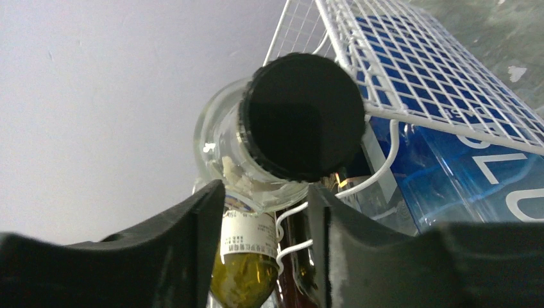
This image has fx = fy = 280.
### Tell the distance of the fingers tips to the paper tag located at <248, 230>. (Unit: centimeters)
13.8 cm.

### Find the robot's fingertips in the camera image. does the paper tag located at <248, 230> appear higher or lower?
Lower.

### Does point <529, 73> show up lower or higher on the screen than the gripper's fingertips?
Higher.

